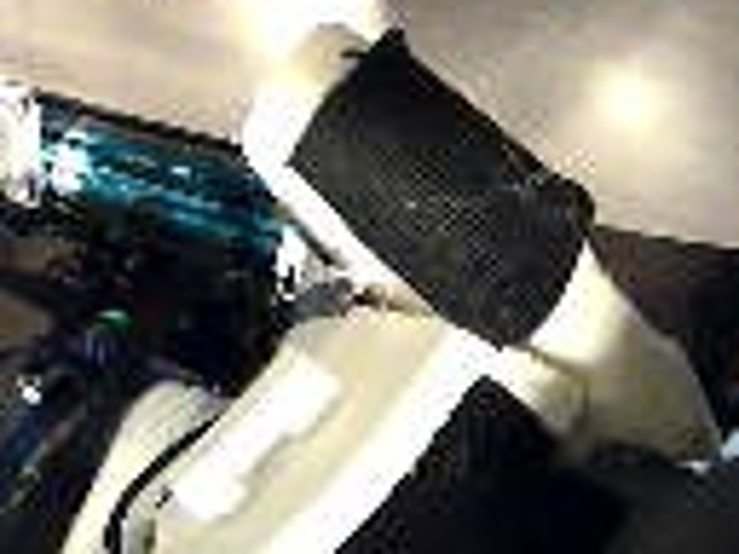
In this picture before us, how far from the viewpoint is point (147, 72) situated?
28.1 centimetres

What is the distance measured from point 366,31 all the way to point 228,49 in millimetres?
101

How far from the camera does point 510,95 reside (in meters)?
0.303

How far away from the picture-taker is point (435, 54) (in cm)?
28.4

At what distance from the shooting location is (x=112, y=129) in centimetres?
40.3

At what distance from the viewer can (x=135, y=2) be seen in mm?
245

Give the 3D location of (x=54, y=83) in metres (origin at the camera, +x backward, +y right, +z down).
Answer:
(-0.281, -0.265, -0.160)

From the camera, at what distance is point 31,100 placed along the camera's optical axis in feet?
1.196

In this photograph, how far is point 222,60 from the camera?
27.9cm

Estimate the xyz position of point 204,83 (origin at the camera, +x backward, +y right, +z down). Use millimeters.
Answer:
(-290, -117, -144)

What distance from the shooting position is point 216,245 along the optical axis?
0.492 meters

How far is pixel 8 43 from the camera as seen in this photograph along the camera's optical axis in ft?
0.827

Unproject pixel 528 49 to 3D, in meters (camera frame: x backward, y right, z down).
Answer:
(-0.283, 0.119, -0.141)
